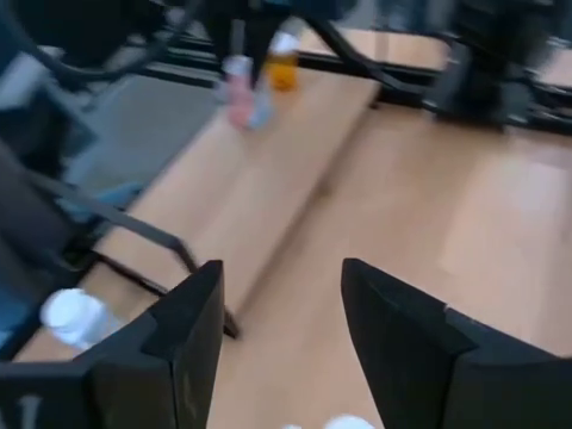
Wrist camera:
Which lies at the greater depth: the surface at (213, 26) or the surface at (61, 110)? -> surface at (61, 110)
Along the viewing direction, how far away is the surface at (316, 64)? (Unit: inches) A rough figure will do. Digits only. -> 25
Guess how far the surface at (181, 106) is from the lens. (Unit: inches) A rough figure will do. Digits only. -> 84
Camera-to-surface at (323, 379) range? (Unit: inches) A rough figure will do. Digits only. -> 15
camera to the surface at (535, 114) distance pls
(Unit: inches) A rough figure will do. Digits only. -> 21
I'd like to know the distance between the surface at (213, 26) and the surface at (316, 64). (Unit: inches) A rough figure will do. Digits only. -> 14
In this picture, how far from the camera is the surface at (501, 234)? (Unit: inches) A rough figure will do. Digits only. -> 17
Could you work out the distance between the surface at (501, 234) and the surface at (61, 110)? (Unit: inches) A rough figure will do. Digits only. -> 49
